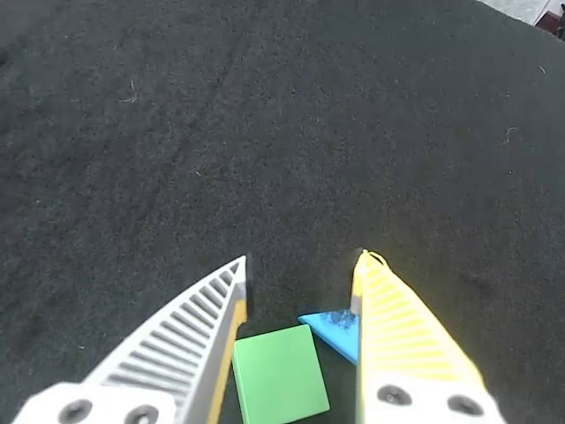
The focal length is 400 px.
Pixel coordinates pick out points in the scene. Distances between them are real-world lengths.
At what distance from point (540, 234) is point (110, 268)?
229 millimetres

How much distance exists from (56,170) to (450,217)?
200 millimetres

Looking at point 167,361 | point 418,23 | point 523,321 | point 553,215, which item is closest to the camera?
point 167,361

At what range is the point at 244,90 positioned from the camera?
22.2 centimetres

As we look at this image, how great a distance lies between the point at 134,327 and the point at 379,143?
158 mm

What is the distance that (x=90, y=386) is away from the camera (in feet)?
0.241

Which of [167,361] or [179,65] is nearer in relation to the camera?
[167,361]

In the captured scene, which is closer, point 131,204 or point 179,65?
point 131,204

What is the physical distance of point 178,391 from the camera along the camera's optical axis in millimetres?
75

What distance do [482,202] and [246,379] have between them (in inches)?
6.40

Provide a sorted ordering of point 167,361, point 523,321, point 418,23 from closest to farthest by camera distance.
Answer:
point 167,361, point 523,321, point 418,23

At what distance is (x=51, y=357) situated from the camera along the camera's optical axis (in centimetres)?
15.6

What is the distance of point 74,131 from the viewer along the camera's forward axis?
0.192 metres

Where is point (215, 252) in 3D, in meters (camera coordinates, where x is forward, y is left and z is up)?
(0.186, 0.026, -0.021)

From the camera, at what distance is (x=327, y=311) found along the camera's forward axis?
0.614 ft

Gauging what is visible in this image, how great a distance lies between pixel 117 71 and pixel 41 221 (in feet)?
0.283

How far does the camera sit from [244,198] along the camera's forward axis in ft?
0.652

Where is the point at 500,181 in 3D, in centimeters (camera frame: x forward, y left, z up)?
(23.7, -13.4, 1.5)

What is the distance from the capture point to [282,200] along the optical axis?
203 millimetres

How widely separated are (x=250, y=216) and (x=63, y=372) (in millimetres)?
100

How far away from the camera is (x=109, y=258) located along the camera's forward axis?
6.87 inches

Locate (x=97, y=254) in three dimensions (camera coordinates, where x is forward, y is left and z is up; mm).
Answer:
(174, 76, -21)

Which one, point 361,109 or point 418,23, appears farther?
point 418,23
